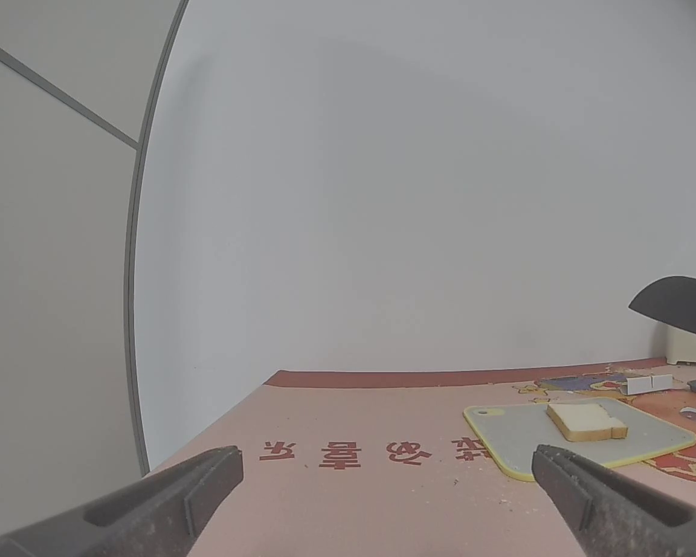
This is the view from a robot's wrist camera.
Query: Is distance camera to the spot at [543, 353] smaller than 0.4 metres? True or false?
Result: false
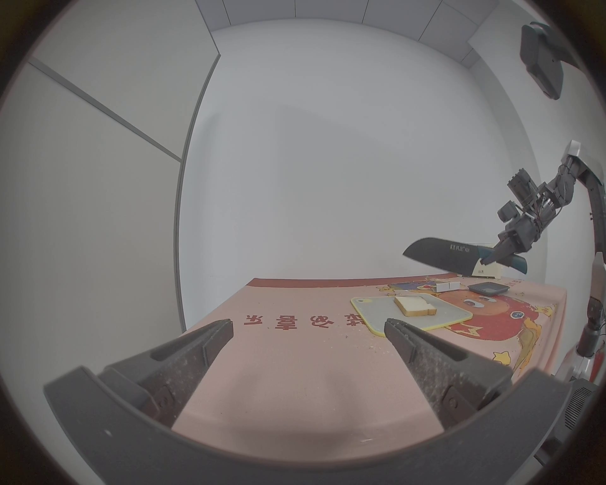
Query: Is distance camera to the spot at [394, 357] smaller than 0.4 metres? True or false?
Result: true
